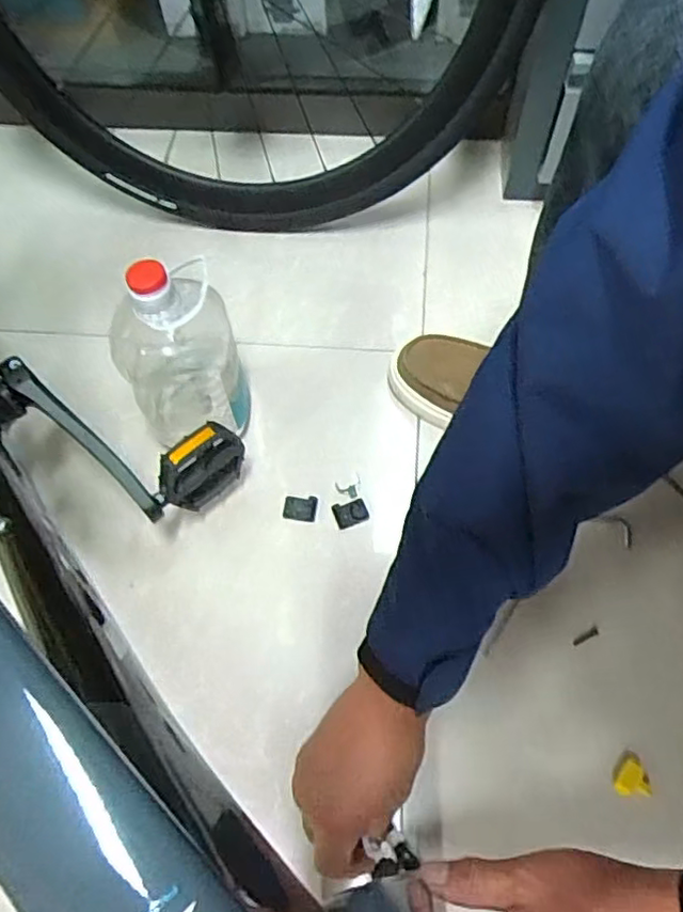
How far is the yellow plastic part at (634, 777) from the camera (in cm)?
60.6
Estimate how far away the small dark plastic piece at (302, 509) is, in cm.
73.2
